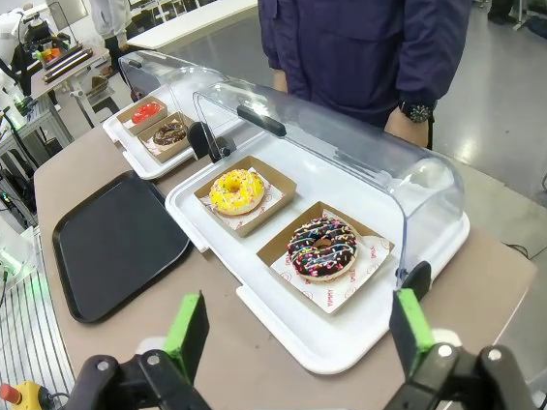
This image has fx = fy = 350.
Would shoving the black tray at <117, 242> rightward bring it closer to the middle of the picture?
Yes.
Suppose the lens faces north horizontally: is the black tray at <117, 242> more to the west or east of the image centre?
West.
